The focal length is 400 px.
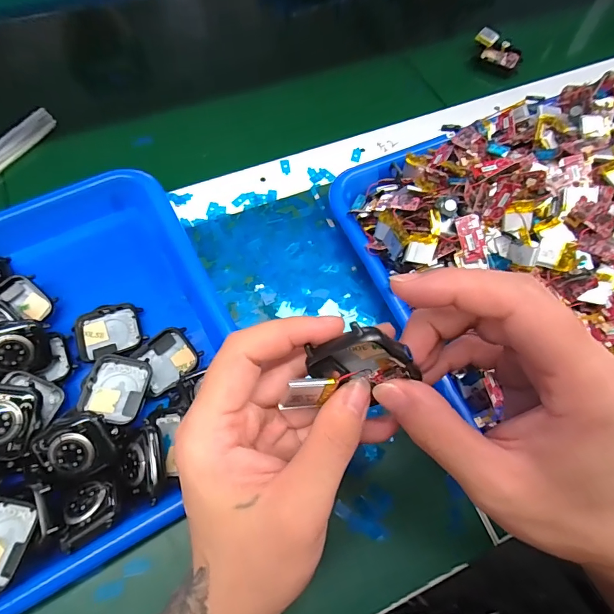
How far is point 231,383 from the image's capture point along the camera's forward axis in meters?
0.155

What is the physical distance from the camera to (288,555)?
147mm

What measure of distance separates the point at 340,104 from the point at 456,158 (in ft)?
0.824

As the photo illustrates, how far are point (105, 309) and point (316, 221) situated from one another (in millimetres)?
179

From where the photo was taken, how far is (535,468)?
0.482 feet

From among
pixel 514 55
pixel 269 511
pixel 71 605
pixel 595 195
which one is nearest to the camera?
pixel 269 511

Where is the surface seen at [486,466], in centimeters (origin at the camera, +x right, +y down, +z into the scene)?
(6.9, 6.2, 15.3)

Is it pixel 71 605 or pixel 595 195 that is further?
pixel 595 195

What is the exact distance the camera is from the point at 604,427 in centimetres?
13.1

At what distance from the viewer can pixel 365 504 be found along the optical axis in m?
0.262

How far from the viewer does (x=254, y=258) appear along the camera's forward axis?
0.324 m

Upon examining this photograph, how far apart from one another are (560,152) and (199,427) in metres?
0.316

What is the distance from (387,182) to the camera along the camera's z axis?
0.330 meters

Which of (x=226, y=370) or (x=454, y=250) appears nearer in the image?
(x=226, y=370)

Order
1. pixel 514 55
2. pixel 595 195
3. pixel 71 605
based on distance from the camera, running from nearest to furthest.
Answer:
pixel 71 605 < pixel 595 195 < pixel 514 55

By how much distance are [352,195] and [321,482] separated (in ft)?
0.793

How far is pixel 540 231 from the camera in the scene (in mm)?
271

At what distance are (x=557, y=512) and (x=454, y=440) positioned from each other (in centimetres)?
4.2

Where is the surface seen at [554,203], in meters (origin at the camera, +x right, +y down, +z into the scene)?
(0.168, -0.070, 0.270)

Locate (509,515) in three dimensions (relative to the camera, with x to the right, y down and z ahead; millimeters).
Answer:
(77, 79, 151)

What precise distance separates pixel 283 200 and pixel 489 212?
16.5 centimetres

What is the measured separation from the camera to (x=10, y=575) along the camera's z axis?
208 millimetres

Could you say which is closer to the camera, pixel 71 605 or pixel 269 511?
pixel 269 511
